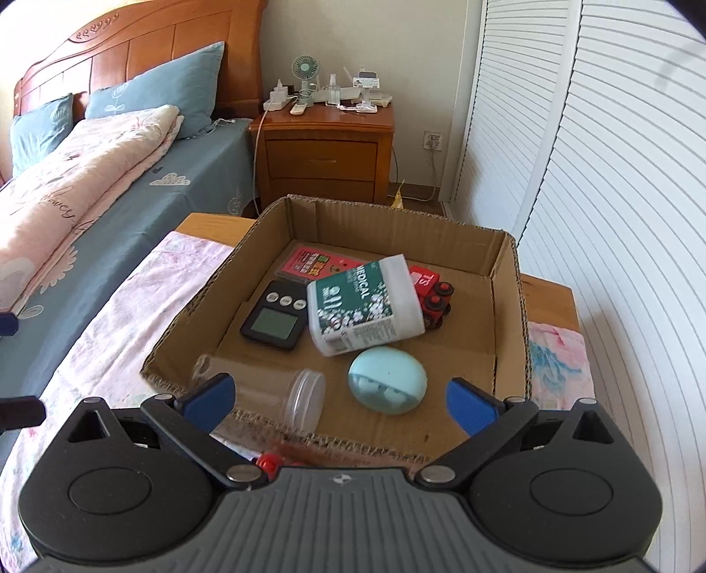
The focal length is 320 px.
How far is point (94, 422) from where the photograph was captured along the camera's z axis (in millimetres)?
69

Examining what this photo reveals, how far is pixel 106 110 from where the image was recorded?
2.882ft

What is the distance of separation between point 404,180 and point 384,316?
4.572 feet

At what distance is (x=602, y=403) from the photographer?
343 millimetres

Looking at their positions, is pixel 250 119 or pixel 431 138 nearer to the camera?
pixel 250 119

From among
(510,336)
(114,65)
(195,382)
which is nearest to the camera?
(195,382)

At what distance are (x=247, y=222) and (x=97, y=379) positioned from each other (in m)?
0.284

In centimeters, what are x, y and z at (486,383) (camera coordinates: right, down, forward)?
(12.0, 6.8, 25.1)

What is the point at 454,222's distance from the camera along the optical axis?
317mm

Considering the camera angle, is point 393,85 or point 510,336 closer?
point 510,336

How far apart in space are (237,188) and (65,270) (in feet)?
2.025

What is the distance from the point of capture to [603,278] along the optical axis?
0.376 metres

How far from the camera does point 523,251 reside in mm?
664

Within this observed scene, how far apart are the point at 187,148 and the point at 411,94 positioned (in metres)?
0.915

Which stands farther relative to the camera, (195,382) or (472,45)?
(472,45)

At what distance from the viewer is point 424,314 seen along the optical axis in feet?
0.920

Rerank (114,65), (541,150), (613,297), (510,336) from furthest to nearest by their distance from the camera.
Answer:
(114,65) → (541,150) → (613,297) → (510,336)

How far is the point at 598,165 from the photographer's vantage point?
1.206ft

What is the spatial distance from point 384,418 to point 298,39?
1389mm

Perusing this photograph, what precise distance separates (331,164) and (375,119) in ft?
0.710

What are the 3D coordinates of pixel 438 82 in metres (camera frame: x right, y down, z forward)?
(0.401, -0.910, 1.101)

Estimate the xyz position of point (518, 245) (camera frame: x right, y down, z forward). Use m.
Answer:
(0.416, -0.134, 0.691)

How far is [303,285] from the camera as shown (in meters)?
0.324
